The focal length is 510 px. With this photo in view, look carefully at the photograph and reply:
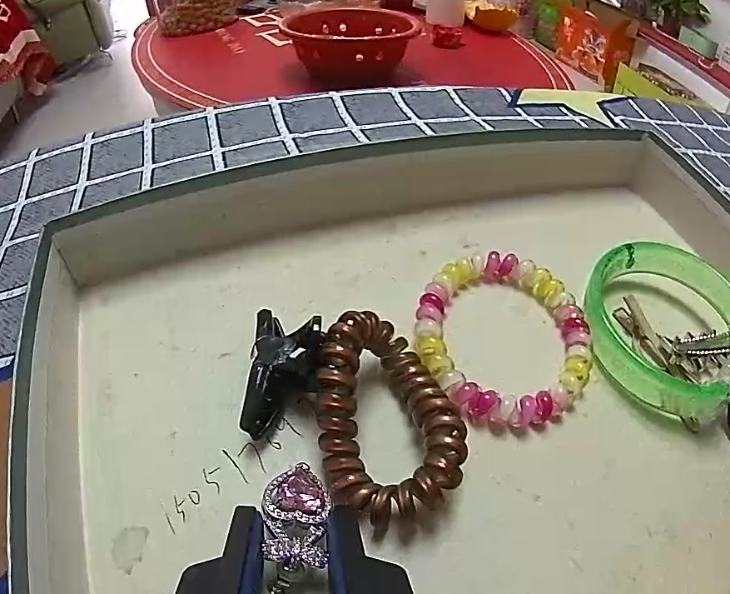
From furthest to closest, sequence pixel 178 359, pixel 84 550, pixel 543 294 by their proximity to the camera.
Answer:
pixel 543 294 > pixel 178 359 > pixel 84 550

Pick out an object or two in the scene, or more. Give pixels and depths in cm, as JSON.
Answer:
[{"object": "cream tray", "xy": [209, 252], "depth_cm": 19.7}]

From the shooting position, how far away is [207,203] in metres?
0.187

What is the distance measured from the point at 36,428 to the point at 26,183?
21.0 cm

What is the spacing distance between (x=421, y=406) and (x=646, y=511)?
0.078 m

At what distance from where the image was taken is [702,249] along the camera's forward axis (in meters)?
0.220

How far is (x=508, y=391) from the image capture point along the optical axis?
0.512 ft

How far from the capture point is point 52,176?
260 mm

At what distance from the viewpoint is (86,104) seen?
168.9cm

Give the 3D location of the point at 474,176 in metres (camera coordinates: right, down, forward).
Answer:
(0.049, -0.054, 0.221)

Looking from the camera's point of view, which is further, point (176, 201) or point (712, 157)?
point (712, 157)

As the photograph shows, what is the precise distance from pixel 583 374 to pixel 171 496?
13.3 cm

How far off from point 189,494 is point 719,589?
165mm

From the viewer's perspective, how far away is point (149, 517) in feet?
0.404

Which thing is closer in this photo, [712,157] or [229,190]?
[229,190]

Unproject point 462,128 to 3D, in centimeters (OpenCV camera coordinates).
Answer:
(5.9, -10.1, 29.1)

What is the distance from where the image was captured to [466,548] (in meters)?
0.121

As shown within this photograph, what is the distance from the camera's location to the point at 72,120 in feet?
5.213
